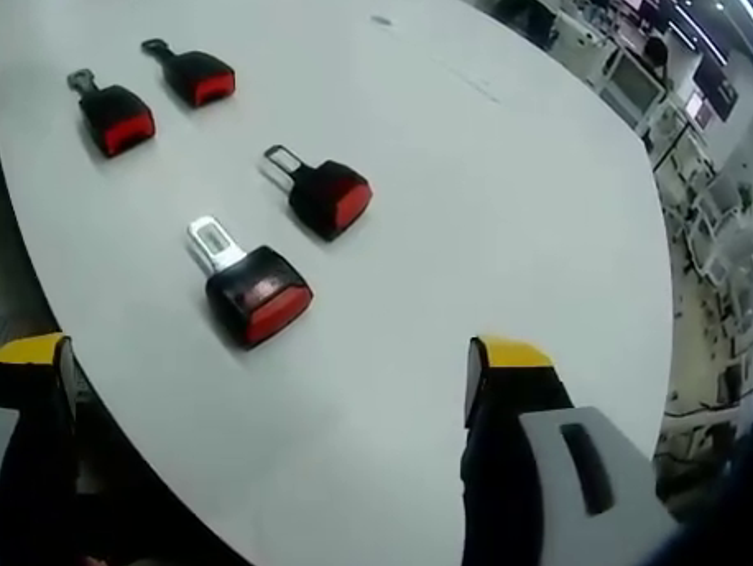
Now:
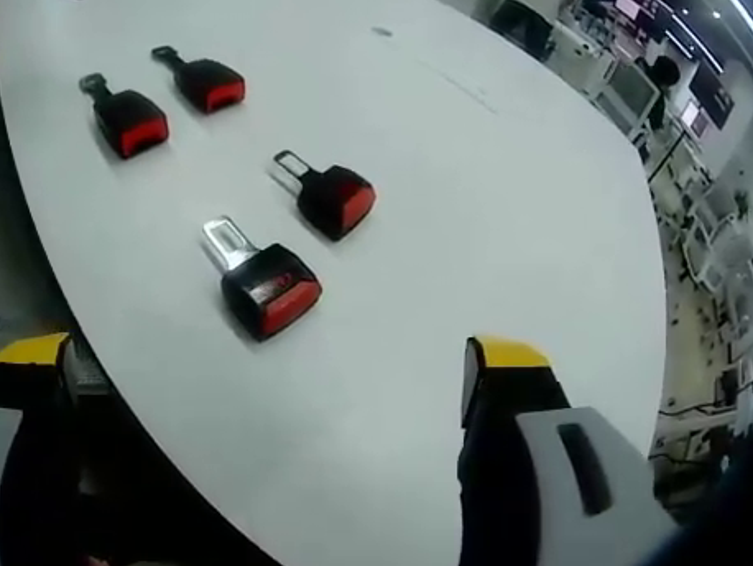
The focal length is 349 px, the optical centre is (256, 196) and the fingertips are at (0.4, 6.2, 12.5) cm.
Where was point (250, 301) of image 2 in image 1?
[235, 309]
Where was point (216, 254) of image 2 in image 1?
[202, 256]
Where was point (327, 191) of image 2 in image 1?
[320, 188]
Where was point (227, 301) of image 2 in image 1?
[213, 308]
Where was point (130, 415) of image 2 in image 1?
[114, 424]
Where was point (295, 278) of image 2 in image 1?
[283, 284]
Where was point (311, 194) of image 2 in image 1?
[303, 192]
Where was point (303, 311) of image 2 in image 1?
[292, 318]
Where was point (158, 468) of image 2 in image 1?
[143, 478]
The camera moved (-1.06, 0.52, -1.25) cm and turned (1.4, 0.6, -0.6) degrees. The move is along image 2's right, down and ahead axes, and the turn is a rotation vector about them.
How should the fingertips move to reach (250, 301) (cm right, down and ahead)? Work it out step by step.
Same point in image 1: (235, 309)
Lens distortion: small
Corrected for the turn = (235, 309) rotated by (-1.4, -0.6, 0.6) degrees = (230, 318)
Parallax in x = 230 - 250 = -20 px
Pixels from centre = 230 - 256 = -26 px
Depth = (focal length * move right - pixels from centre * move ahead) / parallax = (349 * (-1.06) - (-26) * (-1.25)) / (-20) = (-369.94 - 32.5) / (-20) = -402.44 / (-20) = 20.1 cm
Right of the camera: about -0.4 cm
Down from the camera: about 6.3 cm
Offset = (right, down, depth) - fingertips = (-0.4, 6.3, 20.1) - (0.4, 6.2, 12.5) = (-0.8, 0.1, 7.6) cm
Between the fingers? no
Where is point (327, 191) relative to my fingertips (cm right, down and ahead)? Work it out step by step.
Same point in image 1: (320, 188)
Lens distortion: small
Corrected for the turn = (320, 188) rotated by (-1.4, -0.6, 0.6) degrees = (316, 197)
Parallax in x = 316 - 327 = -11 px
Pixels from centre = 316 - 256 = 60 px
Depth = (focal length * move right - pixels from centre * move ahead) / parallax = (349 * (-1.06) - 60 * (-1.25)) / (-11) = (-369.94 - (-75)) / (-11) = -294.94 / (-11) = 26.8 cm
Right of the camera = (x - centre x) * depth / focal length = (327 - 256) * 26.8 / 349 = 5.5 cm
Down from the camera = (y - centre y) * depth / focal length = (191 - 196) * 26.8 / 349 = -0.4 cm
Offset = (right, down, depth) - fingertips = (5.5, -0.4, 26.8) - (0.4, 6.2, 12.5) = (5.1, -6.6, 14.3) cm
Between the fingers? no
